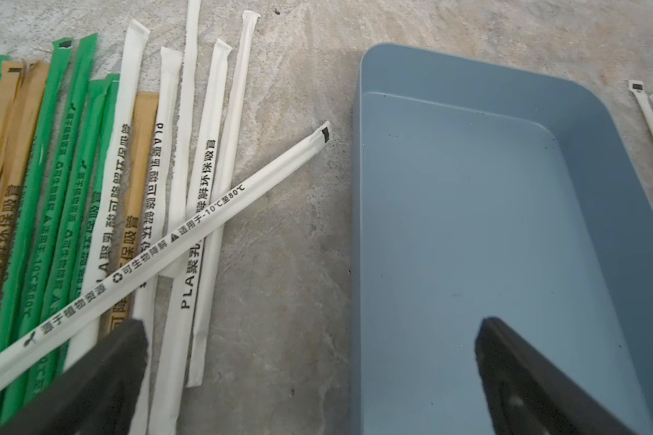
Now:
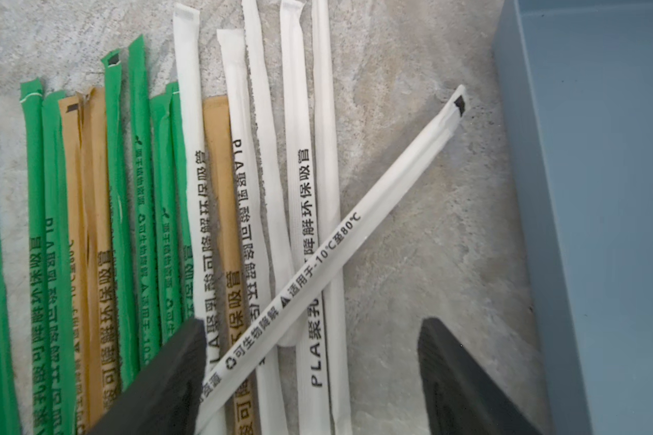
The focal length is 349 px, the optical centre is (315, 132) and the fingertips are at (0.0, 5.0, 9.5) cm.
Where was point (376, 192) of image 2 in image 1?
[259, 174]
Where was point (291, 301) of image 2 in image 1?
[178, 238]
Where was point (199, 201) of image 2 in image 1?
[117, 160]
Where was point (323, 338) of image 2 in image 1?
[197, 273]
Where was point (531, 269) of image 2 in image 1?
[352, 245]
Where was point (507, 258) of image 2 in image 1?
[340, 236]
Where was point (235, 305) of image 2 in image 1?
[129, 242]
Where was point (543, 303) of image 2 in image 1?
[354, 267]
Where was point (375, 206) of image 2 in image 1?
[257, 184]
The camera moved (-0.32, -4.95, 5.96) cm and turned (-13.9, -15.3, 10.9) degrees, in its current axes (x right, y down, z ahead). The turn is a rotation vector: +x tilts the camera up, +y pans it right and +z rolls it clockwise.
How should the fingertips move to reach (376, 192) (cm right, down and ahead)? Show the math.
Same point in image 1: (259, 174)
Lens distortion: small
Without the rotation = (259, 174) rotated by (13.9, 15.3, -10.9) degrees = (354, 90)
Parallax in y = 90 - 192 = -102 px
Pixels from centre = 90 - 132 = -42 px
Depth = (focal length · move down - pixels from centre · move ahead) / parallax = (349 · (-4.95) - (-42) · 5.96) / (-102) = (-1727.55 - (-250.32)) / (-102) = -1477.23 / (-102) = 14.5 cm
Right of the camera ≈ 2.5 cm
Down from the camera ≈ 2.3 cm
Offset = (right, down, depth) - fingertips = (2.5, 2.3, 14.5) - (0.0, 5.0, 9.5) = (2.5, -2.7, 5.0) cm
If I closed now, would that point be between the fingertips? no
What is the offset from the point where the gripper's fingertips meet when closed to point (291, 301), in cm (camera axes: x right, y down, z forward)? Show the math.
Same point in image 1: (178, 238)
Lens distortion: small
Without the rotation = (178, 238) rotated by (13.9, 15.3, -10.9) degrees = (293, 160)
Parallax in y = 160 - 301 = -141 px
Pixels from centre = 160 - 132 = 28 px
Depth = (focal length · move down - pixels from centre · move ahead) / parallax = (349 · (-4.95) - 28 · 5.96) / (-141) = (-1727.55 - 166.88) / (-141) = -1894.43 / (-141) = 13.4 cm
Right of the camera ≈ -0.9 cm
Down from the camera ≈ 6.1 cm
Offset = (right, down, depth) - fingertips = (-0.9, 6.1, 13.4) - (0.0, 5.0, 9.5) = (-0.9, 1.1, 3.9) cm
If I closed now, would that point be between the fingertips? no
